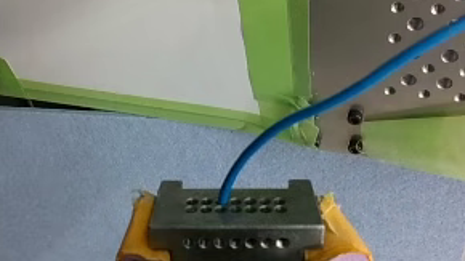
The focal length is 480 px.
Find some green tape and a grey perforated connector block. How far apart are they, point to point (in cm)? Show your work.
Green tape: pixel (435, 144), depth ~ 31.5 cm
Grey perforated connector block: pixel (263, 229), depth ~ 11.4 cm
Offset across the image ~ 12.9 cm
Depth offset = 31.5 - 11.4 = 20.1 cm
Straight-line distance = sqrt(offset across the image**2 + depth offset**2) = sqrt(12.9**2 + 20.1**2) = 23.9 cm
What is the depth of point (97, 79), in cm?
41.5
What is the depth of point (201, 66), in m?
0.357
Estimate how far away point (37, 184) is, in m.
0.523
